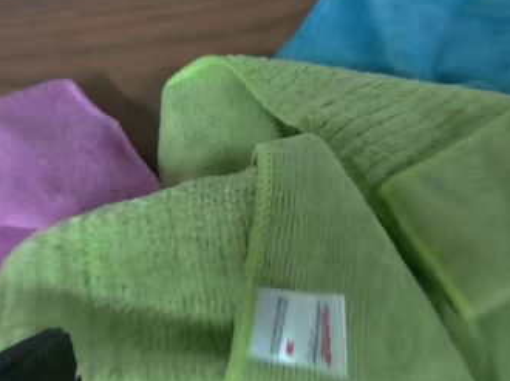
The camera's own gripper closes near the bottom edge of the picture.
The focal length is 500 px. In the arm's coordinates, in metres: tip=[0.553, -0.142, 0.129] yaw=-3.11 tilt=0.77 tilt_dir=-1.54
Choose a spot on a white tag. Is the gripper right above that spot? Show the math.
White tag: at (300, 318)
Where the gripper would land: (315, 375)
Offset right in the image ≈ -0.004 m
Offset up in the image ≈ 0.016 m
Image right, in the arm's axes = (cos(yaw), sin(yaw)) = (cos(-3.11), sin(-3.11)) = (-1.000, -0.032)
Image up, in the arm's axes = (-sin(yaw), cos(yaw)) = (0.032, -1.000)
Move = offset right × image right + offset up × image up = -0.004 × (-1.000, -0.032) + 0.016 × (0.032, -1.000) = (0.005, -0.016) m
Target = tip + move = (0.553, -0.142) + (0.005, -0.016) = (0.558, -0.158) m
Distance to move = √(0.005² + (-0.016)²) = 0.017 m
Lined up (within 0.02 m)? 0.017 < 0.02, so yes
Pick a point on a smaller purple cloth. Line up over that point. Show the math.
Smaller purple cloth: at (33, 159)
Where the gripper would land: (315, 375)
Offset right in the image ≈ -0.117 m
Offset up in the image ≈ 0.082 m
Image right, in the arm's axes = (cos(yaw), sin(yaw)) = (cos(-3.11), sin(-3.11)) = (-1.000, -0.032)
Image up, in the arm's axes = (-sin(yaw), cos(yaw)) = (0.032, -1.000)
Move = offset right × image right + offset up × image up = -0.117 × (-1.000, -0.032) + 0.082 × (0.032, -1.000) = (0.120, -0.078) m
Target = tip + move = (0.553, -0.142) + (0.120, -0.078) = (0.673, -0.220) m
Distance to move = √(0.120² + (-0.078)²) = 0.143 m
Already lined up (within 0.02 m)? 0.143 ≥ 0.02, so no
